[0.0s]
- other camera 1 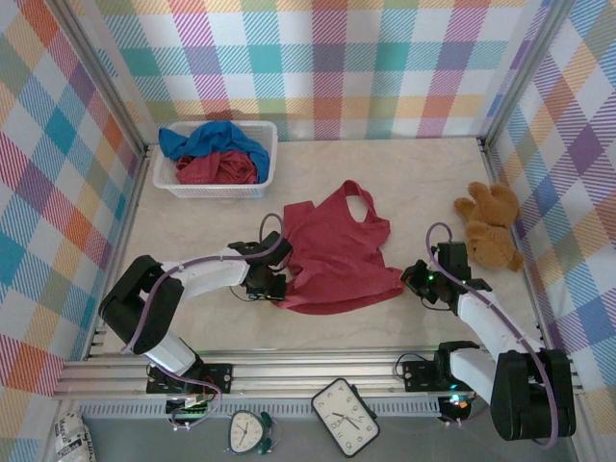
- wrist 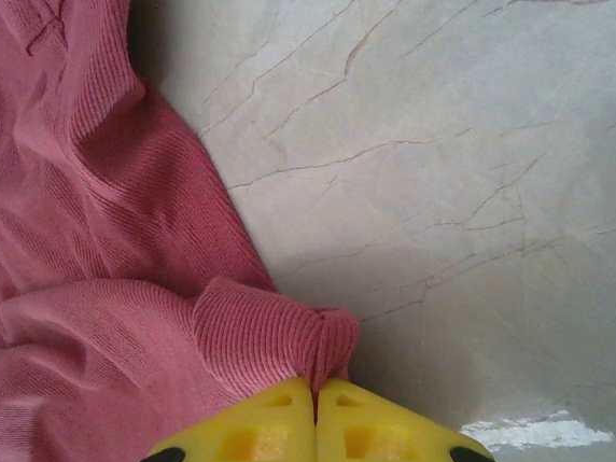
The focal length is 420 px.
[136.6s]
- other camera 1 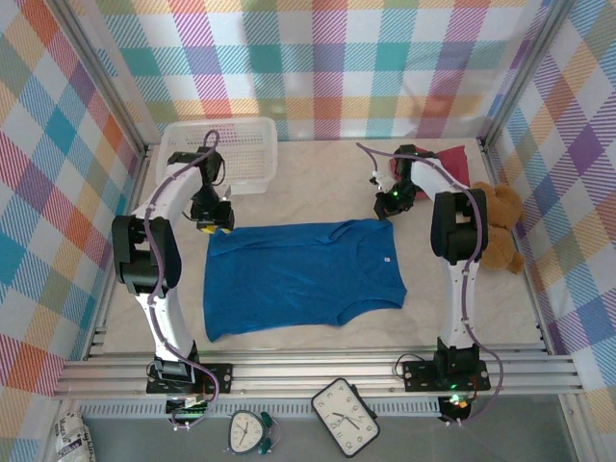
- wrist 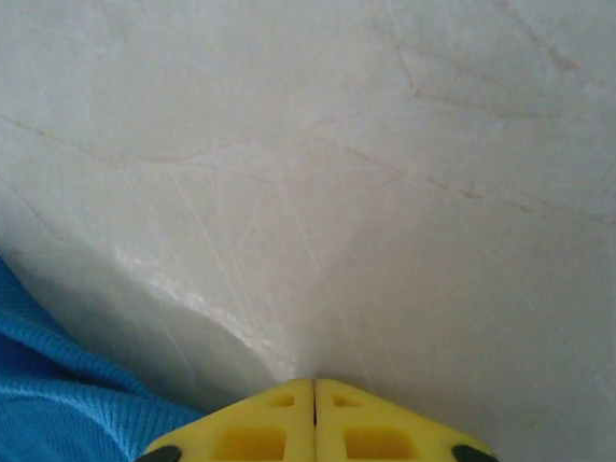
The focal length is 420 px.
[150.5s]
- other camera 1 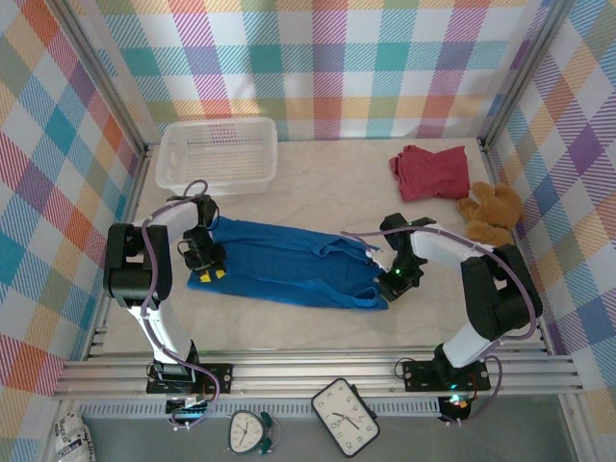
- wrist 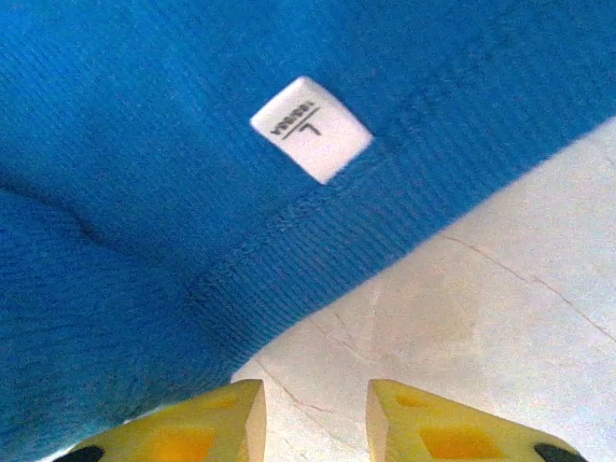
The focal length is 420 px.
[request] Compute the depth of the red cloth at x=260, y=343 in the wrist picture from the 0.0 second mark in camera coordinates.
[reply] 101mm
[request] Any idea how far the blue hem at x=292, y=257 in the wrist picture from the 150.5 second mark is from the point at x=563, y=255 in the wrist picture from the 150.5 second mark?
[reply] 51mm
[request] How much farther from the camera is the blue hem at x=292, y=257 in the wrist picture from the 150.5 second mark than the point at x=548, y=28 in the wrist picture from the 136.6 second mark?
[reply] 21mm
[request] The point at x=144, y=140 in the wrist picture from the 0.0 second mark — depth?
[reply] 153mm
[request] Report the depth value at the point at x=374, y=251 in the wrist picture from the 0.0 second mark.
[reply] 118mm
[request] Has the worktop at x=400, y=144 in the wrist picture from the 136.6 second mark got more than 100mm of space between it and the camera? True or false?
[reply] false
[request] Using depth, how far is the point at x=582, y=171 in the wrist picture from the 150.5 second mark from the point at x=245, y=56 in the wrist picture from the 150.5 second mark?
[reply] 59mm
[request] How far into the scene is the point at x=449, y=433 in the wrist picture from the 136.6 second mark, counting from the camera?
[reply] 65mm
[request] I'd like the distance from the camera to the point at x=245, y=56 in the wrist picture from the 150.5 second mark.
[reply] 71mm
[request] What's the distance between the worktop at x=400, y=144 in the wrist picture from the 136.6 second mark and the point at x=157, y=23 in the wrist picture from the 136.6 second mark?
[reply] 55mm
